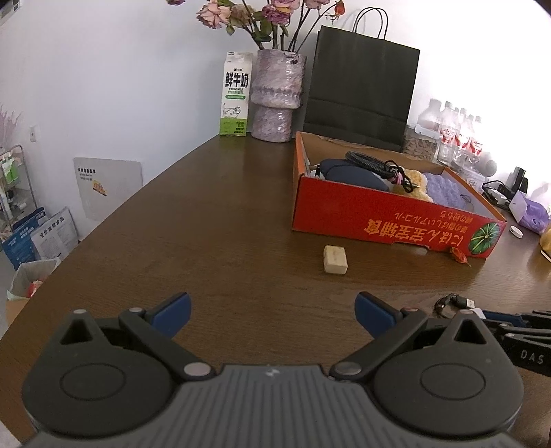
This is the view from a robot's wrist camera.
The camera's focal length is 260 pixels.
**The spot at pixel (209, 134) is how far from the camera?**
77.3cm

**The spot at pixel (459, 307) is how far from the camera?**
22.1cm

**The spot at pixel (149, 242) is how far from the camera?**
26.4cm

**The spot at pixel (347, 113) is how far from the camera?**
57.5cm

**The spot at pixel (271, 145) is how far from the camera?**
61.7cm

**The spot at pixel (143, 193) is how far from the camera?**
35.3cm

